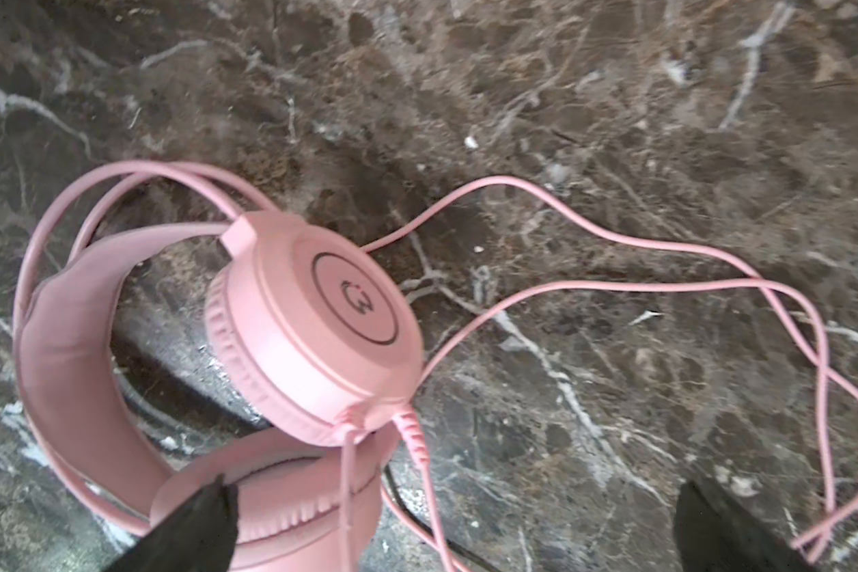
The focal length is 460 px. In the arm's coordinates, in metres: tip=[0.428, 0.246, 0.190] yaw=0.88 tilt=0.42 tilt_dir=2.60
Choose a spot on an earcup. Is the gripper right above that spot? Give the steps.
Earcup: pixel (326, 307)
Where the gripper would land: (472, 322)
Error right in the picture ≈ -0.058 m
Error up in the picture ≈ 0.020 m
Picture right, in the arm's axes = (cos(yaw), sin(yaw)) = (cos(0.88), sin(0.88)) = (0.637, 0.771)
Picture up, in the arm's axes = (-sin(yaw), cos(yaw)) = (-0.771, 0.637)
Move = error right * picture right + error up * picture up = -0.058 * (0.637, 0.771) + 0.020 * (-0.771, 0.637) = (-0.052, -0.032) m
Target = tip + move = (0.428, 0.246) + (-0.052, -0.032) = (0.376, 0.214) m
Length of the move = sqrt((-0.052)^2 + (-0.032)^2) = 0.061 m
Lined up (within 0.02 m)? 0.061 >= 0.02, so no
